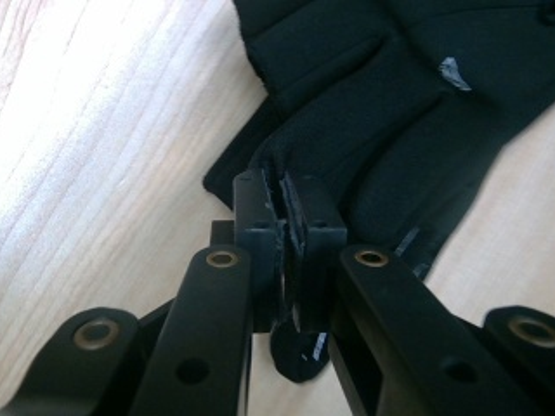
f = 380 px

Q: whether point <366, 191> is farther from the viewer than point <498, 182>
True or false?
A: false
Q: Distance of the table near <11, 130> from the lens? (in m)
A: Seen from the camera, the table near <11, 130> lies at a depth of 0.137m.
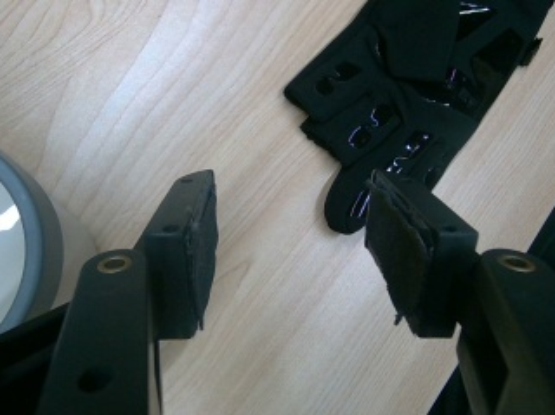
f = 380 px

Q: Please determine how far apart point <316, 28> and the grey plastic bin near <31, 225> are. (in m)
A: The 3D distance between point <316, 28> and the grey plastic bin near <31, 225> comes to 0.190m.
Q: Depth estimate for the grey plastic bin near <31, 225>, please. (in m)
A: From where the picture was taken, the grey plastic bin near <31, 225> is about 0.098m away.
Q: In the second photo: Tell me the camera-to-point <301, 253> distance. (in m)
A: Point <301, 253> is at a depth of 0.202m.
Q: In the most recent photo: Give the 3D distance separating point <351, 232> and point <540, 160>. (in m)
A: A straight line from point <351, 232> to point <540, 160> would be 0.139m long.
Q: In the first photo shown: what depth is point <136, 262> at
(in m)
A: The camera sees point <136, 262> at a depth of 0.144m.
